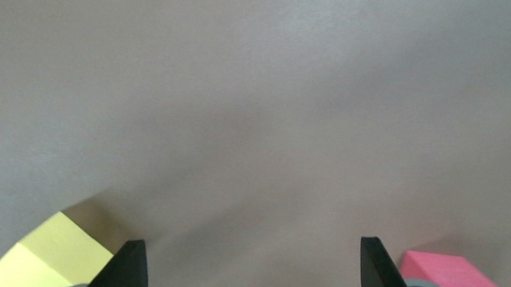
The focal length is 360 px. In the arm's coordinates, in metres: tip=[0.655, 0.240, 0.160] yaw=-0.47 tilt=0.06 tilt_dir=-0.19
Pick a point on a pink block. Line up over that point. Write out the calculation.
Pink block: at (461, 280)
Where the gripper would land: (254, 161)
Offset right in the image ≈ 0.175 m
Offset up in the image ≈ -0.099 m
Image right, in the arm's axes = (cos(yaw), sin(yaw)) = (cos(-0.47), sin(-0.47)) = (0.892, -0.453)
Image up, in the arm's axes = (-sin(yaw), cos(yaw)) = (0.453, 0.892)
Move = offset right × image right + offset up × image up = 0.175 × (0.892, -0.453) + (-0.099) × (0.453, 0.892) = (0.111, -0.168) m
Goal = tip + move = (0.655, 0.240) + (0.111, -0.168) = (0.766, 0.072) m
Length of the move = √(0.111² + (-0.168)²) = 0.201 m
Already lined up (within 0.02 m)? 0.201 ≥ 0.02, so no
